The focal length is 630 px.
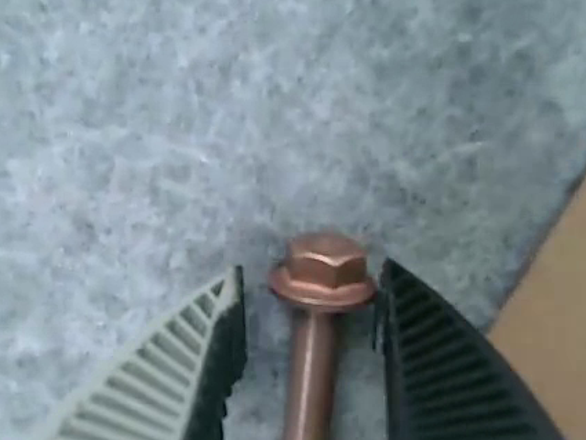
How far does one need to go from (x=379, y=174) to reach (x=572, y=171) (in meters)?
0.043

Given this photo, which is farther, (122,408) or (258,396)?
(258,396)

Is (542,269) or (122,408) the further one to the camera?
(542,269)

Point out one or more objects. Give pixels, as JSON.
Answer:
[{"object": "copper bolt", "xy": [320, 273]}]

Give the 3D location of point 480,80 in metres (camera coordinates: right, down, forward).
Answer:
(0.036, -0.027, 0.120)

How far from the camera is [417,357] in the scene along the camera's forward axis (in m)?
0.099

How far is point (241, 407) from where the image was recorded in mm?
128

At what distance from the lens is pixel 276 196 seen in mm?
116

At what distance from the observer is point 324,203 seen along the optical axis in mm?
119

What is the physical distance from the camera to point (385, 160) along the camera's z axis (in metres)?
0.120

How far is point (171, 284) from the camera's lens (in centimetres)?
11.5

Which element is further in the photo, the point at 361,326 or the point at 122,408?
the point at 361,326

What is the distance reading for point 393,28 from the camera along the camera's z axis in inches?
4.46

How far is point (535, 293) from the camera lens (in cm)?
12.7

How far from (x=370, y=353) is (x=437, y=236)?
28 millimetres

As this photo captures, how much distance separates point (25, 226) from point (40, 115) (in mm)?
19

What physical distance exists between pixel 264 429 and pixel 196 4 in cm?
8.4

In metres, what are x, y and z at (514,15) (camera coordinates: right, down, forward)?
(0.042, -0.039, 0.118)
